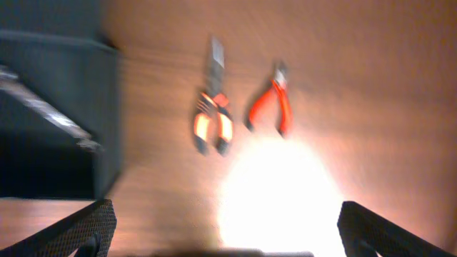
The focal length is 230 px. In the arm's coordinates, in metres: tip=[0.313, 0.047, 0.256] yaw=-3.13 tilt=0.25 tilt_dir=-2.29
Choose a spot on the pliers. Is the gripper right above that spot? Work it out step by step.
Pliers: at (213, 101)
Going straight down, the gripper lands at: (197, 108)
Offset right in the image ≈ 0.022 m
Offset up in the image ≈ 0.012 m
Image right, in the arm's axes = (cos(yaw), sin(yaw)) = (cos(-3.13), sin(-3.13)) = (-1.000, -0.012)
Image up, in the arm's axes = (-sin(yaw), cos(yaw)) = (0.012, -1.000)
Move = offset right × image right + offset up × image up = 0.022 × (-1.000, -0.012) + 0.012 × (0.012, -1.000) = (-0.022, -0.012) m
Goal = tip + move = (0.313, 0.047) + (-0.022, -0.012) = (0.291, 0.035) m
Length of the move = √((-0.022)² + (-0.012)²) = 0.025 m
Lined up (within 0.02 m)? 0.025 ≥ 0.02, so no
